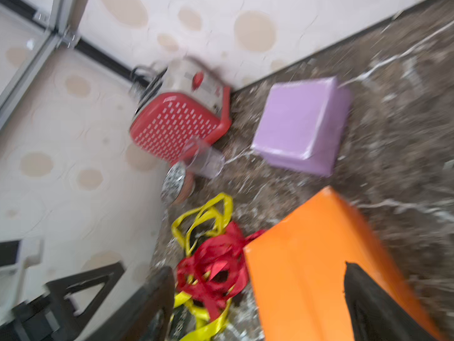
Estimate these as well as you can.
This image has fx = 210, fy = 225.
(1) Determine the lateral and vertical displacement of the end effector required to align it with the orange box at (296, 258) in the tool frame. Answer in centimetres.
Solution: 4.0 cm to the right / 10.7 cm down
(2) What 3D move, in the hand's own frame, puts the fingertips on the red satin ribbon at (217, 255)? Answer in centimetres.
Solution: 8.6 cm to the left / 27.2 cm down / 23.4 cm forward
